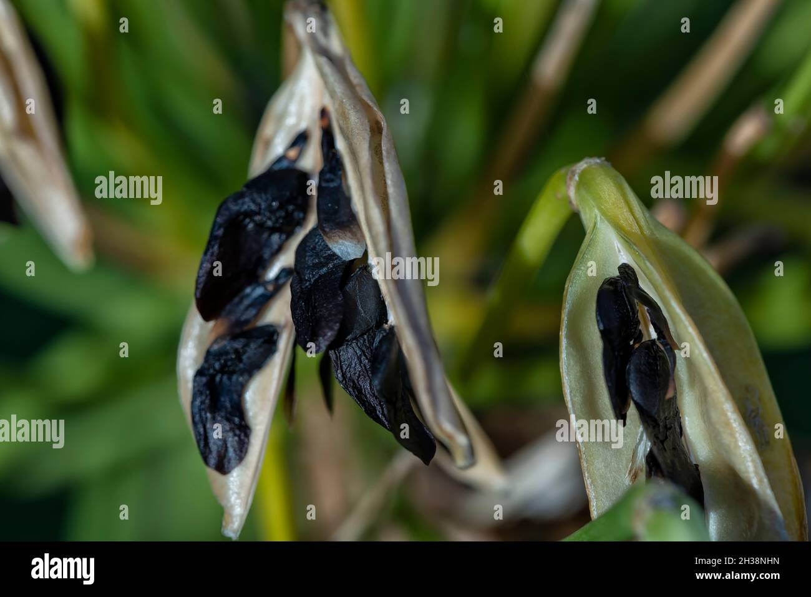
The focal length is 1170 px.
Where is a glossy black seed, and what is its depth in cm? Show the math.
Pixel: (376, 365)
Edges: (347, 281), (425, 462)
Apparent size = √((425 − 347)² + (462 − 281)²) = 197 px
Physical size ≈ 1.2 cm
Depth = focal length × physical size / apparent size = 1170 × 1.2 / 197 = 7.1 cm
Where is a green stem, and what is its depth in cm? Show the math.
Pixel: (521, 265)
Edges: (465, 375), (568, 167)
Apparent size = √((568 − 465)² + (375 − 167)²) = 232 px
Physical size ≈ 1.6 cm
Depth = focal length × physical size / apparent size = 1170 × 1.6 / 232 = 8.1 cm
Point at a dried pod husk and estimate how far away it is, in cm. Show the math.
Pixel: (700, 377)
Edges: (573, 169), (765, 536)
Apparent size = √((765 − 573)² + (536 − 169)²) = 414 px
Physical size ≈ 2.5 cm
Depth = focal length × physical size / apparent size = 1170 × 2.5 / 414 = 7.1 cm
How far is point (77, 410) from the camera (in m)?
0.118
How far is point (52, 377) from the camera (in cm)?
11.5
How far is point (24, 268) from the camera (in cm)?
12.0
